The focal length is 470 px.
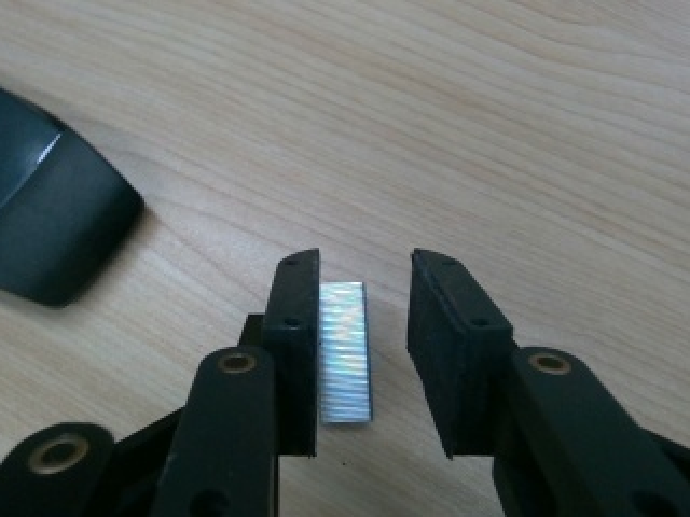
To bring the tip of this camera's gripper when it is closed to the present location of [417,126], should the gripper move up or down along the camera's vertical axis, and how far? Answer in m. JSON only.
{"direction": "up", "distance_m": 0.050}

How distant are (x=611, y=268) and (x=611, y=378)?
0.102 feet

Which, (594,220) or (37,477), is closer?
(37,477)

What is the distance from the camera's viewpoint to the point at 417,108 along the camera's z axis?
0.151 meters

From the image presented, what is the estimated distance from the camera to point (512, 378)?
2.75 inches

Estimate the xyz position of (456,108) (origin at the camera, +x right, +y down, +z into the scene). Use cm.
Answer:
(3.6, -4.8, 15.2)

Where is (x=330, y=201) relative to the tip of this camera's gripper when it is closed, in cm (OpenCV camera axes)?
(-0.9, -2.6, 2.7)

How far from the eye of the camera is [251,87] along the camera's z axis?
0.497ft

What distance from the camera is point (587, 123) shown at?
0.152 metres

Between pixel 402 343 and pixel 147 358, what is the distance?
0.222ft

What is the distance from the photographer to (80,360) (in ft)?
0.396

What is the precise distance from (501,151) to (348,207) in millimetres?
52

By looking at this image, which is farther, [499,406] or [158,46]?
[158,46]

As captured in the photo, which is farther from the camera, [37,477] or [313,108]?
[313,108]

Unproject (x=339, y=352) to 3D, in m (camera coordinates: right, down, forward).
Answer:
(-0.001, 0.020, 0.099)

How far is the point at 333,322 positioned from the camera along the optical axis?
0.102 m

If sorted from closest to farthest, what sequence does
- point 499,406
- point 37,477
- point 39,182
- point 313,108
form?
1. point 37,477
2. point 499,406
3. point 39,182
4. point 313,108

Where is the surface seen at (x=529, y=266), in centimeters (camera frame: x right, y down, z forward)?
(5.2, 0.2, 13.5)

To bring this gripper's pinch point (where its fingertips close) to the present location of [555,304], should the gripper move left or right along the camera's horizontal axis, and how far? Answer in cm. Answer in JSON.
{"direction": "right", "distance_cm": 5.4}

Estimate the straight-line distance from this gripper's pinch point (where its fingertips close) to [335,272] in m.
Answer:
0.021

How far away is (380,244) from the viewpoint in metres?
0.135

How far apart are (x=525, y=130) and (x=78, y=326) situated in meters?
0.145

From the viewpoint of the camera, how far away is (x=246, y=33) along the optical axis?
0.159 meters

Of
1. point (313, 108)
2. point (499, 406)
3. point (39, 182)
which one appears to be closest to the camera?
point (499, 406)

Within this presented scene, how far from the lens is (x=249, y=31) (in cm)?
15.9

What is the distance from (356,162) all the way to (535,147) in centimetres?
5.6

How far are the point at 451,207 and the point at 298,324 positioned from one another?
80 millimetres
